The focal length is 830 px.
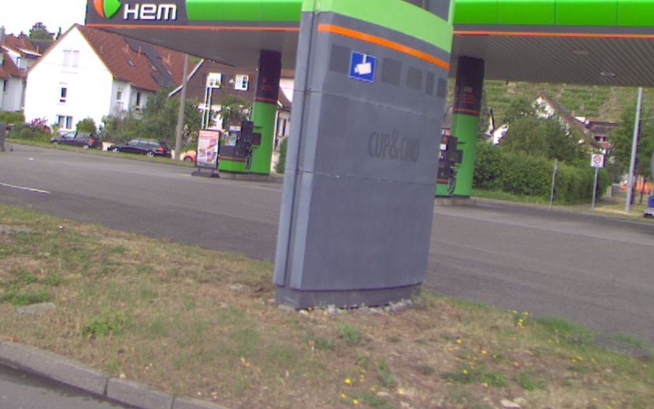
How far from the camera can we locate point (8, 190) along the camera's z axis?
47.7ft

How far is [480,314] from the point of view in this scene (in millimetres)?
7703

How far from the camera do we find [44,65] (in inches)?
2769

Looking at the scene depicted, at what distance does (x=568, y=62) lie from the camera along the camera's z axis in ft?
81.1

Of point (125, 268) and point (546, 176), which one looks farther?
point (546, 176)

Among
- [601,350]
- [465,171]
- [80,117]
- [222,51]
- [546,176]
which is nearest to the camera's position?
[601,350]

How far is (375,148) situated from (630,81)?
23078 millimetres

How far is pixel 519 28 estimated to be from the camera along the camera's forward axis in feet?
68.7

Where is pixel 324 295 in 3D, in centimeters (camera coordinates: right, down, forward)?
(-3, 71, 669)

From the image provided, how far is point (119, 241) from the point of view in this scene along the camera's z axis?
31.3ft

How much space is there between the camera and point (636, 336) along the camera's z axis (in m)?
7.67

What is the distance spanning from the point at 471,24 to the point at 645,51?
4.50 m

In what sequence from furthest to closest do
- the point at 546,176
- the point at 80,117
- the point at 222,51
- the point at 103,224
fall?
the point at 80,117
the point at 546,176
the point at 222,51
the point at 103,224

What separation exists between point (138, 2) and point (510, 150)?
46285 mm

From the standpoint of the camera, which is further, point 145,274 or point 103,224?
point 103,224

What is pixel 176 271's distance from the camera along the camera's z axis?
753cm

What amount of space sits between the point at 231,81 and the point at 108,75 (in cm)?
1921

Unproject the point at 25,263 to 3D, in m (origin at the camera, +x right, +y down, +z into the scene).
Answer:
(-2.76, 0.52, 7.39)

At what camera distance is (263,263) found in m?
9.34

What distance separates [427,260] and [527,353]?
1632 millimetres

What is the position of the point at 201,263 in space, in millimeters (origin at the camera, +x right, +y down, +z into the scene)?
(-1285, 569, 8278)

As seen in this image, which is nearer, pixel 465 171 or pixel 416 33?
pixel 416 33

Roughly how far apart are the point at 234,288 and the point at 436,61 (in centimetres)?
267
